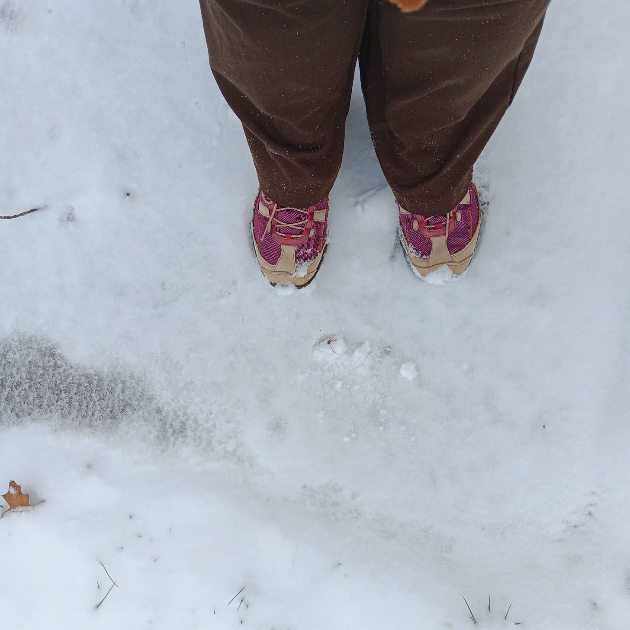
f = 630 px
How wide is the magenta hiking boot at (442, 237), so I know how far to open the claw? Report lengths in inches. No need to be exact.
Roughly 4 inches.
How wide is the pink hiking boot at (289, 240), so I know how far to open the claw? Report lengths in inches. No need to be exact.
Roughly 4 inches.
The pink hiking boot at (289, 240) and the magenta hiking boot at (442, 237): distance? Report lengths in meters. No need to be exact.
Just about 0.19 meters.
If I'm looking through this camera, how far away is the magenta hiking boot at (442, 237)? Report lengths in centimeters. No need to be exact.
Roughly 79 centimeters from the viewpoint.
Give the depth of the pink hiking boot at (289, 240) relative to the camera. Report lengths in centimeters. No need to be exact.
That's 80 centimeters.
